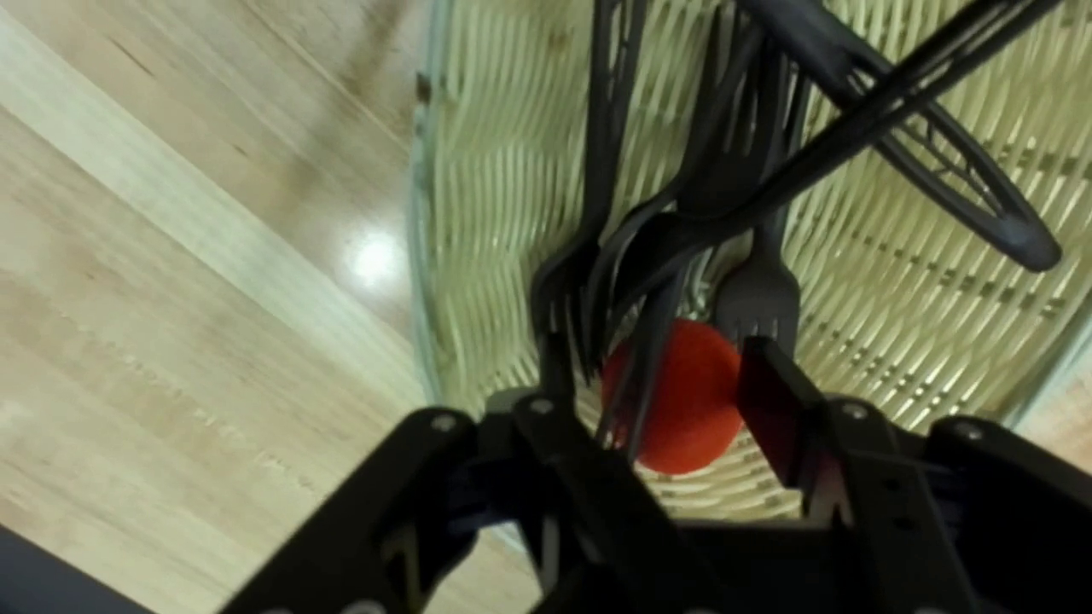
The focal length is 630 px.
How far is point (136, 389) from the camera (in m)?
0.241
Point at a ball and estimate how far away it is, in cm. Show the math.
Location: (695, 401)
Endpoints: (655, 390), (738, 412)
Size in the image = √((738 - 655)² + (412 - 390)²) = 86 px
Real size ≈ 2.2 cm
Distance from the camera = focal length × real size / size in the image = 630 × 2.2 / 86 = 16.1 cm
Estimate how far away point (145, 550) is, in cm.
28.2
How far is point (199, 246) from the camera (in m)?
0.212
